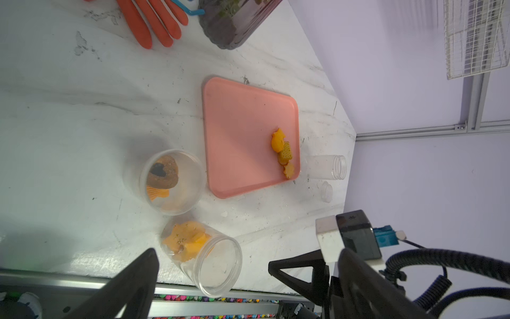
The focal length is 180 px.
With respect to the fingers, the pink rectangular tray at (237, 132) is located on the left.
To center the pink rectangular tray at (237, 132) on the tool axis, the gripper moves 1.1 in to the left and 1.7 in down.
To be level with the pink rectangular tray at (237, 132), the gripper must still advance 12.1 in.
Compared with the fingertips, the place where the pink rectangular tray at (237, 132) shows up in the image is higher.
